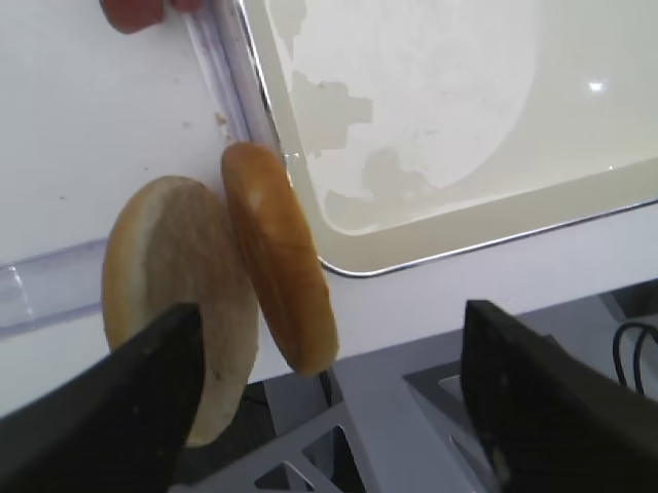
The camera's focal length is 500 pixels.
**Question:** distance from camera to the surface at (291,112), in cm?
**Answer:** About 21.8 centimeters

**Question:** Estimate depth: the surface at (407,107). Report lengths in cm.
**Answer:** About 22.6 centimeters

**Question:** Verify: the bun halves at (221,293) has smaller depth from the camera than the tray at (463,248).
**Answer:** Yep

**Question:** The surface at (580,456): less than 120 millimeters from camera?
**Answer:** Yep

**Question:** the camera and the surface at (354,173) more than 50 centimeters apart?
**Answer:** Nope

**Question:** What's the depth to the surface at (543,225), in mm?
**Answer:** About 230 millimeters

